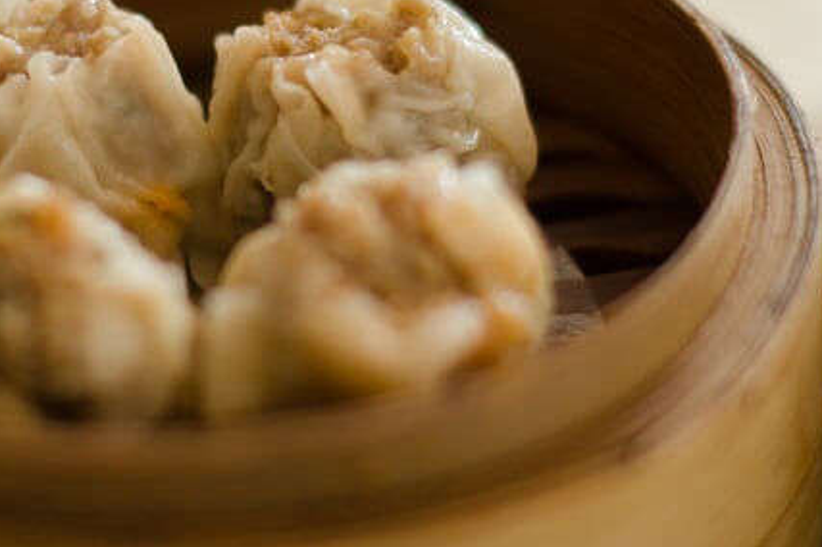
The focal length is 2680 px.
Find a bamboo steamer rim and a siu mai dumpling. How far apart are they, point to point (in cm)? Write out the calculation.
Bamboo steamer rim: pixel (260, 443), depth ≈ 31.7 cm
Siu mai dumpling: pixel (376, 286), depth ≈ 33.7 cm
Offset across the image ≈ 2.3 cm
Depth offset = 33.7 − 31.7 = 2.0 cm
Distance = √(offset across the image² + depth offset²) = √(2.3² + 2.0²) = 3.0 cm
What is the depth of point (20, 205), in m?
0.342
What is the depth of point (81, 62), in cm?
40.8
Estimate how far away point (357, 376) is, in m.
0.330
